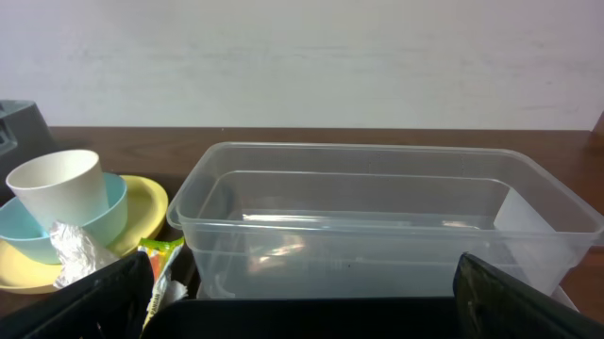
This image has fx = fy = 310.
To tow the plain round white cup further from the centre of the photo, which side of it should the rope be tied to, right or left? left
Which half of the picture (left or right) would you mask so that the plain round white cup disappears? left
